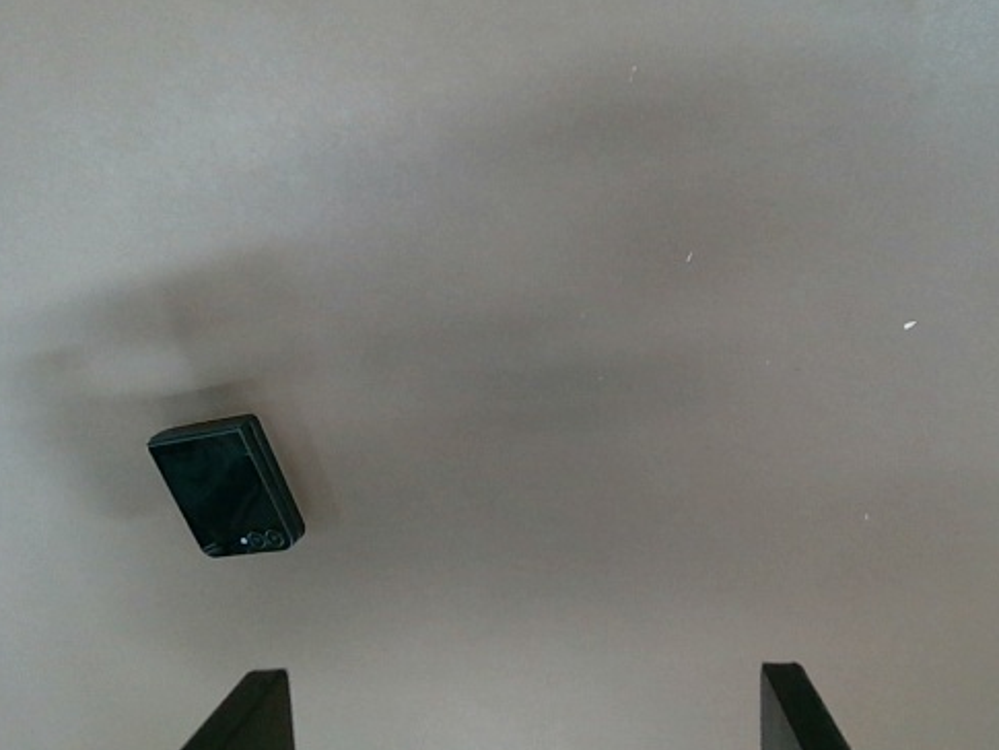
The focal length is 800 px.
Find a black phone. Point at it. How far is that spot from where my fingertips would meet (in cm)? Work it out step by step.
Where the fingertips would meet: at (527, 680), depth ≈ 16.4 cm
Black phone: at (219, 468), depth ≈ 45.8 cm
Ahead = object depth - fingertip depth = 45.8 - 16.4 = 29.4 cm
Right of the fingertips ≈ -19.7 cm
Down from the fingertips ≈ -1.5 cm
Distance = √(ahead² + right² + down²) = √(29.4² + (-19.7)² + (-1.5)²) = 35.4 cm
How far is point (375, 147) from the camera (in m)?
0.373
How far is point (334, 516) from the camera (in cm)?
47.2
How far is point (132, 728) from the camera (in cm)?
61.6
